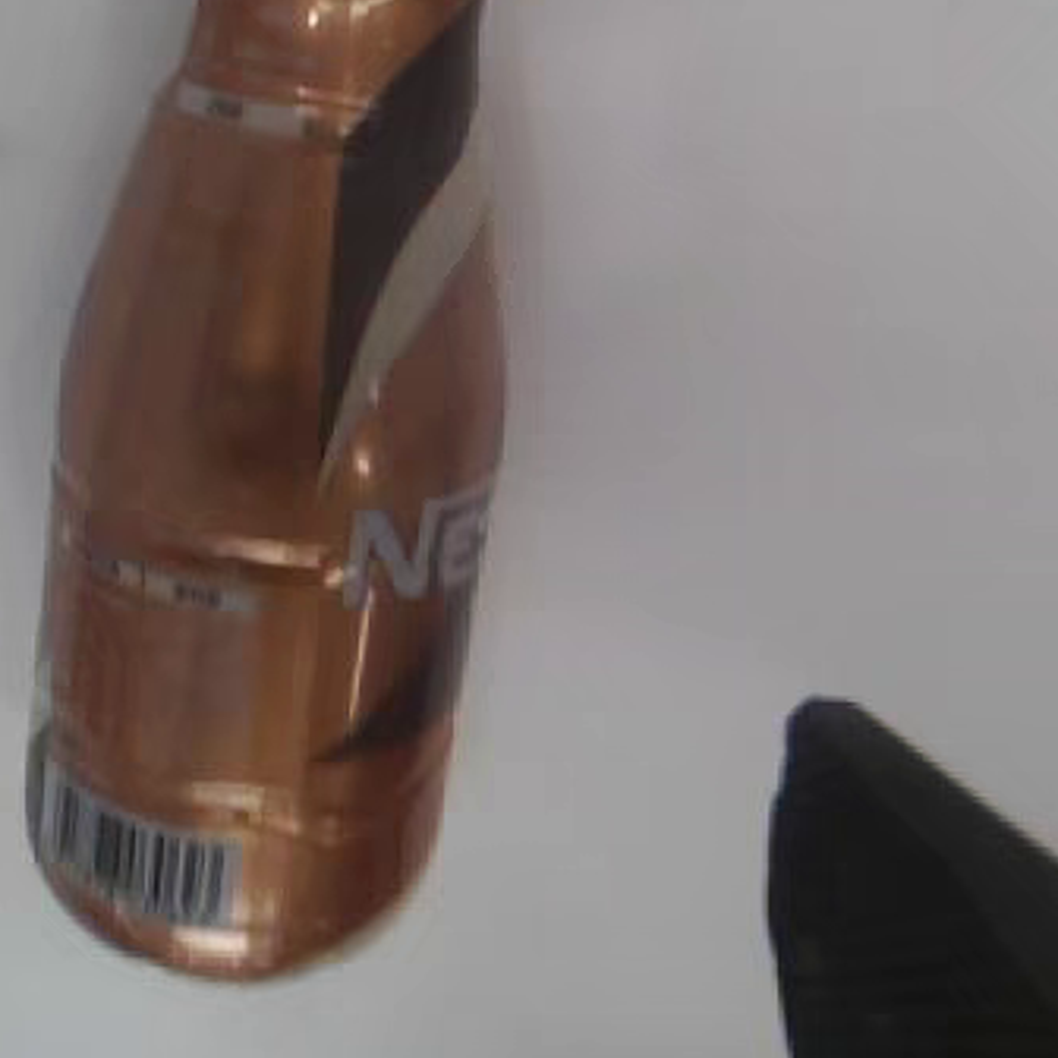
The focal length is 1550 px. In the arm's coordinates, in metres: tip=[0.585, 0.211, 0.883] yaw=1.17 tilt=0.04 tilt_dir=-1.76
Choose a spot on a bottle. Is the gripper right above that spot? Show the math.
Bottle: pixel (284, 366)
Spot straight below the gripper: (393, 494)
Error right in the picture ≈ -0.012 m
Error up in the picture ≈ 0.015 m
Picture right, in the arm's axes = (cos(yaw), sin(yaw)) = (cos(1.17), sin(1.17)) = (0.390, 0.921)
Picture up, in the arm's axes = (-sin(yaw), cos(yaw)) = (-0.921, 0.390)
Move = error right × picture right + error up × picture up = -0.012 × (0.390, 0.921) + 0.015 × (-0.921, 0.390) = (-0.018, -0.005) m
Goal = tip + move = (0.585, 0.211) + (-0.018, -0.005) = (0.567, 0.206) m
Length of the move = √((-0.018)² + (-0.005)²) = 0.019 m
Lined up (within 0.02 m)? 0.019 < 0.02, so yes
